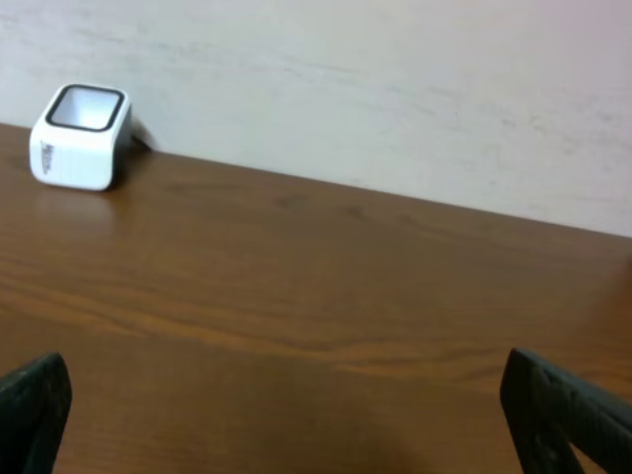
Input: Seen from the camera, which is farther off, pixel (x=54, y=82) or pixel (x=187, y=232)?
Output: pixel (x=54, y=82)
Input: What distance is there between pixel (x=491, y=154) and the scanner at (x=80, y=136)? Use cm. Digits only.
Output: 52.2
Input: pixel (x=210, y=153) further from lens than the scanner at (x=80, y=136)
True or false?
Output: true
Input: Say how far pixel (x=285, y=54) is from pixel (x=258, y=278). Use cm. Digits only.
Output: 30.1
Input: Looking at this photo, is pixel (x=102, y=399) or pixel (x=258, y=278) farther from where the picture was taken?
Output: pixel (x=258, y=278)
